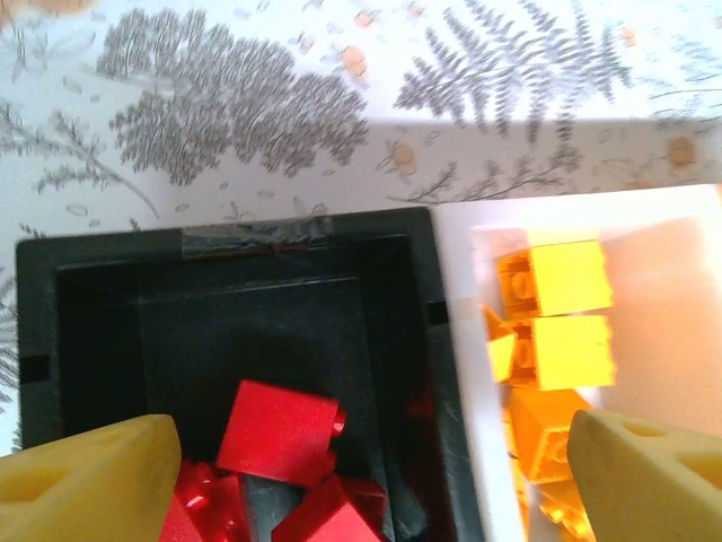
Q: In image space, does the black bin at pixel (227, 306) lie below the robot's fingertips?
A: no
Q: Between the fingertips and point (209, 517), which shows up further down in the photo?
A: point (209, 517)
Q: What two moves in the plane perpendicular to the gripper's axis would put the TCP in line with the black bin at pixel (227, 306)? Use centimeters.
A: left by 6.3, then down by 2.8
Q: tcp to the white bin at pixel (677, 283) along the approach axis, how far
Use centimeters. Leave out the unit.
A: 9.2
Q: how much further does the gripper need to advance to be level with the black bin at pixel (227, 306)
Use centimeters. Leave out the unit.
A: 10.0
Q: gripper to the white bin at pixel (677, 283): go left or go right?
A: right
